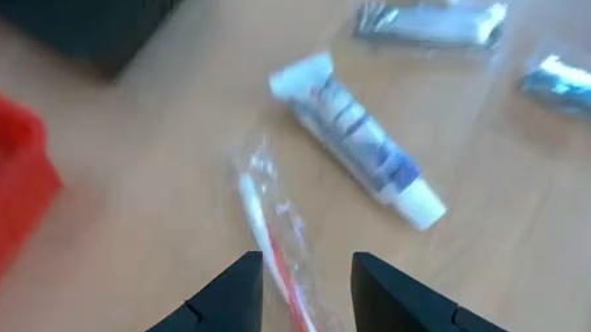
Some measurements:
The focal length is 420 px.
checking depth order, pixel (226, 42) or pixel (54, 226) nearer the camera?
pixel (54, 226)
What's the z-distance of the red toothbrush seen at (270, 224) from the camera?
roughly 19.7 cm
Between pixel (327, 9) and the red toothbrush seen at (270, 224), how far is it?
roughly 12.3 cm
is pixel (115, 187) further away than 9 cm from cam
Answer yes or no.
yes
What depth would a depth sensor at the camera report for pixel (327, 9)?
roughly 23.8 cm
